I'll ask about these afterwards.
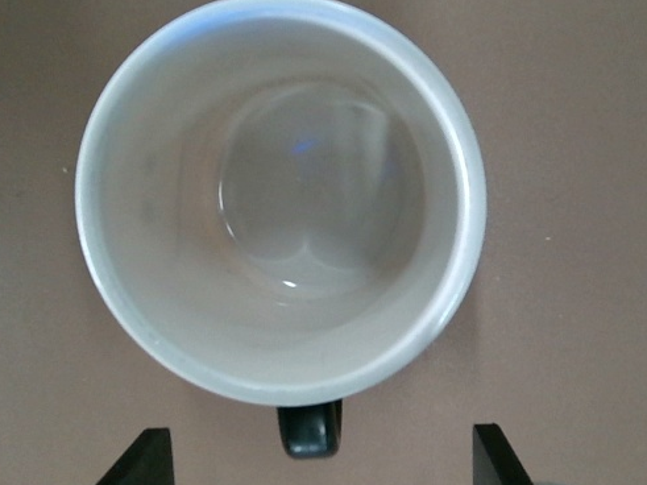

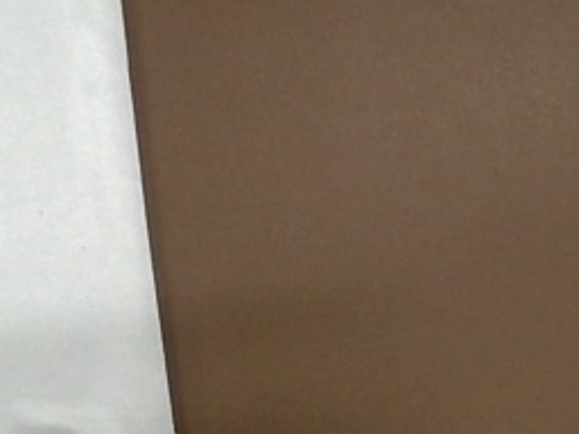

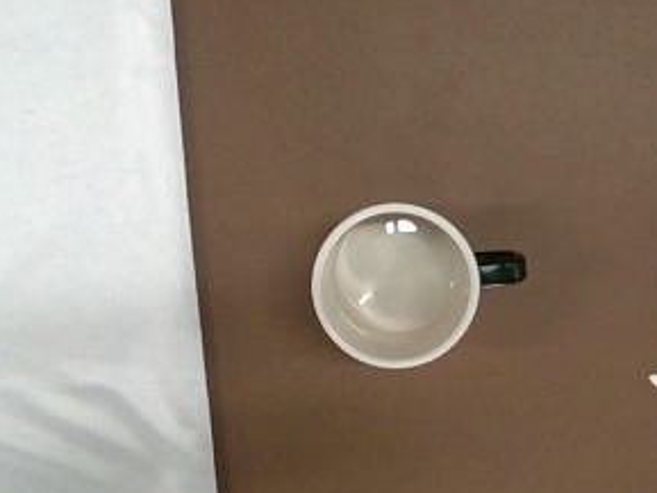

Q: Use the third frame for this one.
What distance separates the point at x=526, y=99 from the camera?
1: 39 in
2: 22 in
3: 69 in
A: 2
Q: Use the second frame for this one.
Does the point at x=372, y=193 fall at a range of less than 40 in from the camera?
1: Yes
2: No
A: 1
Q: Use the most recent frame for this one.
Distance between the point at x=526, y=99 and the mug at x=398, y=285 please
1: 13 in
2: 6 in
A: 2
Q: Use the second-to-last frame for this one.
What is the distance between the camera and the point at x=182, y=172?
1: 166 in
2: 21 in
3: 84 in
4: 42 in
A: 2
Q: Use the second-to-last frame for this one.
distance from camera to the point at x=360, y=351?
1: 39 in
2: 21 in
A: 2
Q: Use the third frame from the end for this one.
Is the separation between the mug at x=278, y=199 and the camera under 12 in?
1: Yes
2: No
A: 1
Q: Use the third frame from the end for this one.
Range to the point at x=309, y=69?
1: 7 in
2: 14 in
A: 1
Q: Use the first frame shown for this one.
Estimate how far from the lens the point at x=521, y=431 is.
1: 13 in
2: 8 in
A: 2
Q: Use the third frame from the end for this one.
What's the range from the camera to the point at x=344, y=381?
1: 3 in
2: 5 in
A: 2
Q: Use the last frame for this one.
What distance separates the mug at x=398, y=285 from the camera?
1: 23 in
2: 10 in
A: 1
